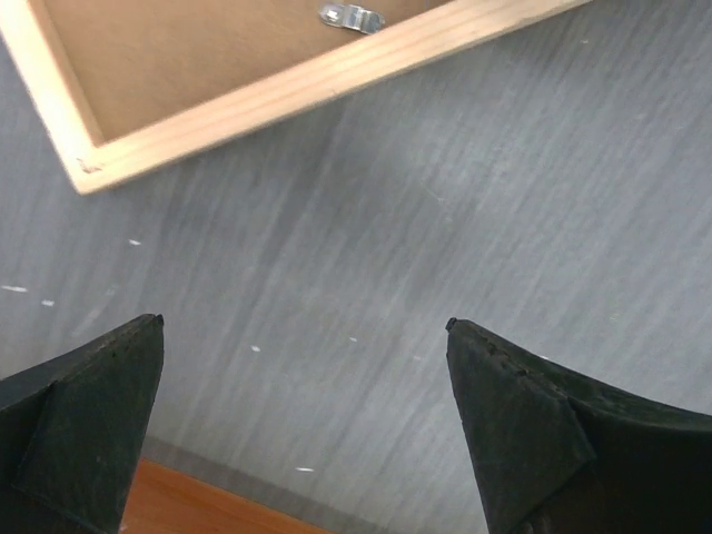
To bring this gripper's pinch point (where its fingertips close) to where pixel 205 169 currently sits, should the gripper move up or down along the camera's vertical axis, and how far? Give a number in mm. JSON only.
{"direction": "up", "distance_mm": 60}

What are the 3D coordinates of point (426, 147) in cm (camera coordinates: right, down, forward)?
(2.8, -4.8, 19.6)

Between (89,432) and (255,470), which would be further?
(255,470)

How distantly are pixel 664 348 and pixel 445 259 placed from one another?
0.104 metres

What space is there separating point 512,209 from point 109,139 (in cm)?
16.7

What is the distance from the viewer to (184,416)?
9.07 inches

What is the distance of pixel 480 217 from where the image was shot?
0.204 meters

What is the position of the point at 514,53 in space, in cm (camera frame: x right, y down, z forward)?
(5.9, -8.0, 18.7)

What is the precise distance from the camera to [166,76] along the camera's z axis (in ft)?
0.588

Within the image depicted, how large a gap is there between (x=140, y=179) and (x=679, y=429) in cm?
19.9

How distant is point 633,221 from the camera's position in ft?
0.672

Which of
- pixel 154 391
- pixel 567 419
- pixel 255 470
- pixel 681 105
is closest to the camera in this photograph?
pixel 567 419

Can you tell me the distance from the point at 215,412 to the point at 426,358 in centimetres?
10.5

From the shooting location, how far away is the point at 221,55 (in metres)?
0.177

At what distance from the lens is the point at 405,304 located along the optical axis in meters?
0.214

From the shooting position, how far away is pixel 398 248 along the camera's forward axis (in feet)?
0.682

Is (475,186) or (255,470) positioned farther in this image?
(255,470)

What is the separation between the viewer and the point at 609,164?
198 mm

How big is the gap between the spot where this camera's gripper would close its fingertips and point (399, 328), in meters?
0.078

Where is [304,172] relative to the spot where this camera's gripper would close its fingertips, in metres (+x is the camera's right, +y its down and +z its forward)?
(-0.005, -0.058, 0.050)

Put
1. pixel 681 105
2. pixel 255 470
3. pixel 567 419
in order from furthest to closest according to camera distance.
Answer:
pixel 255 470 → pixel 681 105 → pixel 567 419

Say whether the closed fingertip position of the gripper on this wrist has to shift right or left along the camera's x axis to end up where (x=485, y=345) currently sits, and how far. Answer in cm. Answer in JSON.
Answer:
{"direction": "right", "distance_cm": 4.8}

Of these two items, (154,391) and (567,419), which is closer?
(567,419)

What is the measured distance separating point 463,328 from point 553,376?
0.136 feet

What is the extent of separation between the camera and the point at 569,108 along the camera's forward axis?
193 millimetres

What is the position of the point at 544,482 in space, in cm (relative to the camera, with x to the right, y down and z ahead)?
(3.5, 4.0, 9.2)

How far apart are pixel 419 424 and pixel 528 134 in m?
0.137
